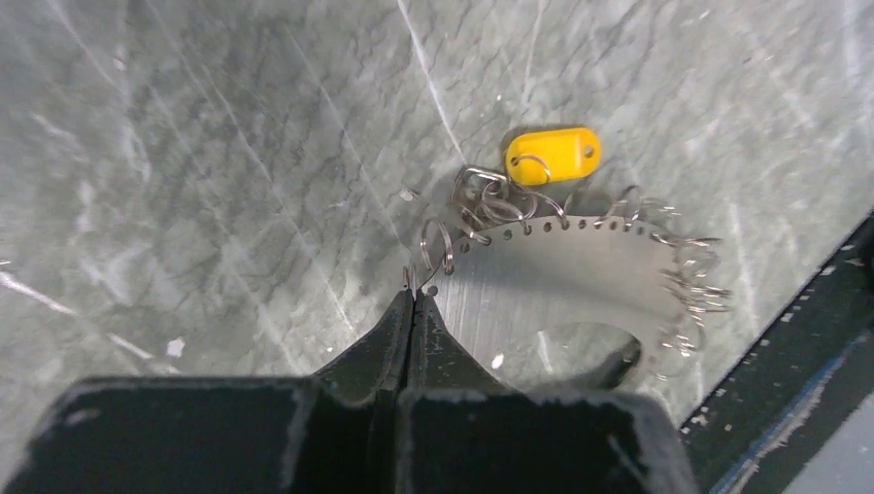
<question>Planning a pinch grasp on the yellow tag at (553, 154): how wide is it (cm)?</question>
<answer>2.2 cm</answer>
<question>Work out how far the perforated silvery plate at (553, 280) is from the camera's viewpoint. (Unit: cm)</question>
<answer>21.0 cm</answer>
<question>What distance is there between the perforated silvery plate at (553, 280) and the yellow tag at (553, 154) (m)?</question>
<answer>0.058 m</answer>
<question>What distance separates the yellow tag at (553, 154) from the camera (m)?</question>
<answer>0.193 m</answer>
